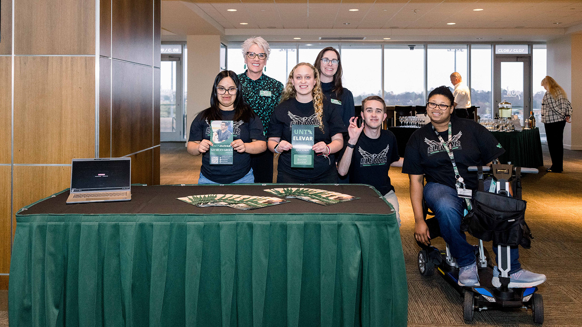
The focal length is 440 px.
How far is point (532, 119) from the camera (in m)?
7.840
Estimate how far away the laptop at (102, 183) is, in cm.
210.5
